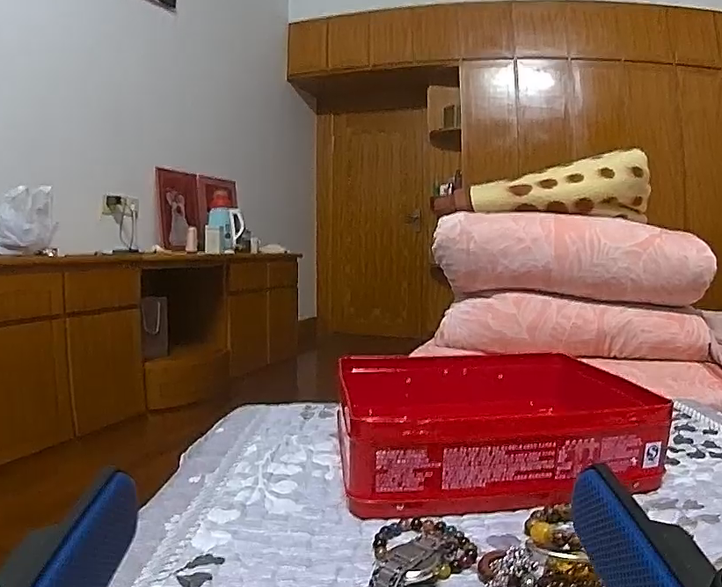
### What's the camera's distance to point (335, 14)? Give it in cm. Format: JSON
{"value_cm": 373.8}

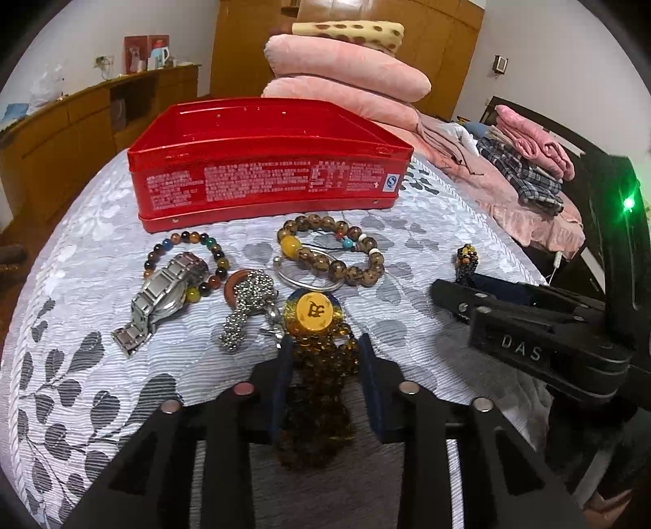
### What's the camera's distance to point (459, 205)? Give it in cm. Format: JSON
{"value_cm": 29.9}

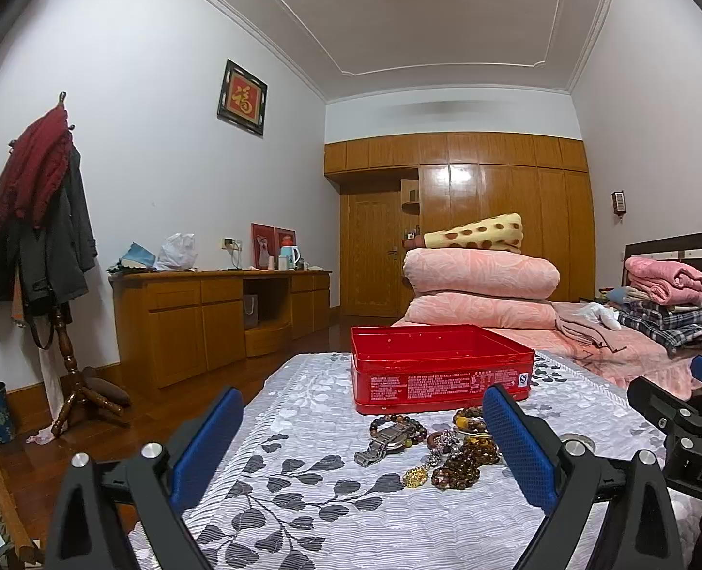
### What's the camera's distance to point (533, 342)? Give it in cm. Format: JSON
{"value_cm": 87.6}

